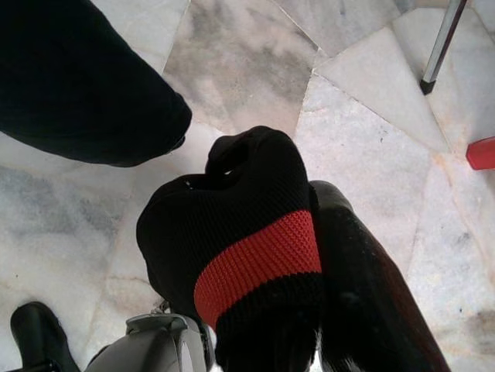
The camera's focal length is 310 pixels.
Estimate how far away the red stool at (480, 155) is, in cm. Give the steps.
True span ≈ 6.4 cm
Edge pixels: (480, 140), (480, 169)
Span in pixels = 169 - 140 = 29 px
Distance from the camera = focal length · true span / span in pixels = 310 · 6.4 / 29 = 68.4 cm
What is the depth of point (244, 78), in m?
0.64
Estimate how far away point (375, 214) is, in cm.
66.0
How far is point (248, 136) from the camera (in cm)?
9.2
